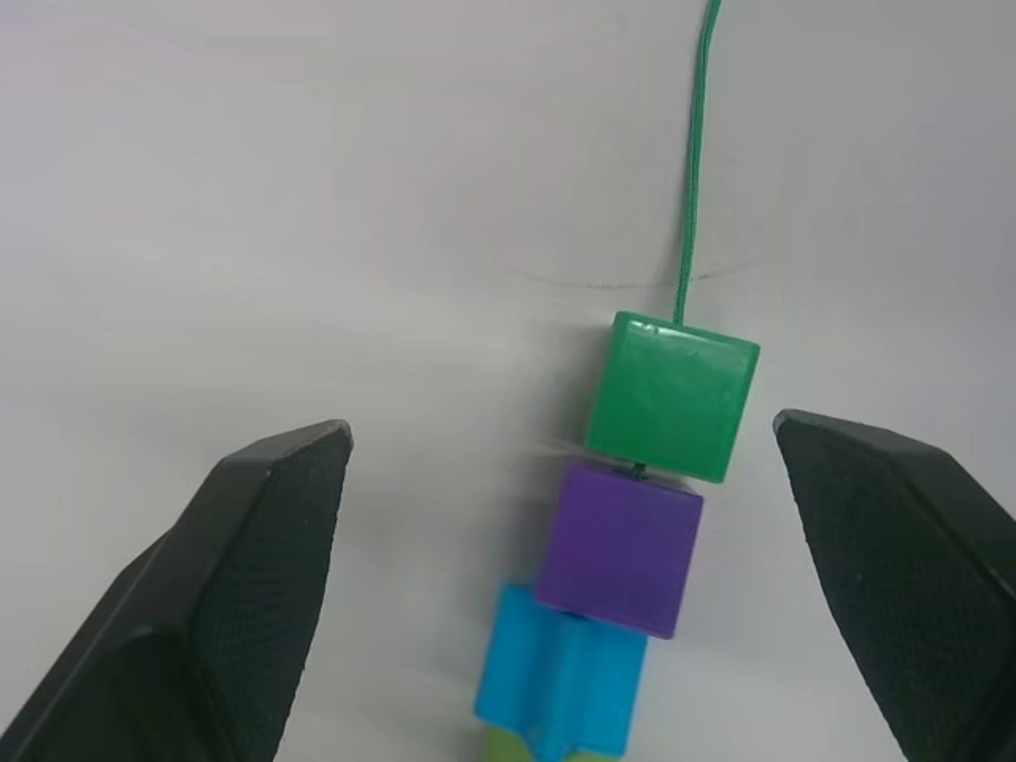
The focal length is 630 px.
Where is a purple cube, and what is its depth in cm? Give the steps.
Location: (621, 546)
Opposite edges: (601, 619), (637, 479)
Span in the image = √((637 - 601)² + (619 - 479)²) = 145 px
Real span ≈ 2.9 cm
Distance from the camera = focal length × real span / span in the image = 630 × 2.9 / 145 = 12.6 cm
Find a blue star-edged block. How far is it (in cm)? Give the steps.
Location: (562, 678)
Opposite edges: (485, 664), (635, 699)
Span in the image = √((635 - 485)² + (699 - 664)²) = 154 px
Real span ≈ 3.3 cm
Distance from the camera = focal length × real span / span in the image = 630 × 3.3 / 154 = 13.5 cm
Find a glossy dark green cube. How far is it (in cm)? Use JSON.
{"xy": [670, 394], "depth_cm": 12.5}
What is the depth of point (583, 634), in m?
0.129
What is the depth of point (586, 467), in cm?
13.4
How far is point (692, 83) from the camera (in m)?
0.160
